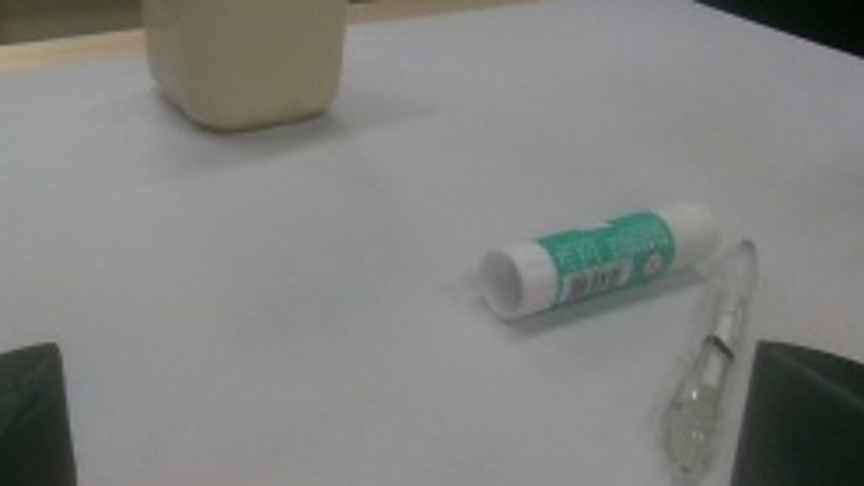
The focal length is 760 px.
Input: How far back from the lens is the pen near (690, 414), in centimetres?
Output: 22.8
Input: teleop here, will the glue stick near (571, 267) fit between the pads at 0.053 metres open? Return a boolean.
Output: true
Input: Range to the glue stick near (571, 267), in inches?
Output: 10.3
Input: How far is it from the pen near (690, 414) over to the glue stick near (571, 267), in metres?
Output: 0.063
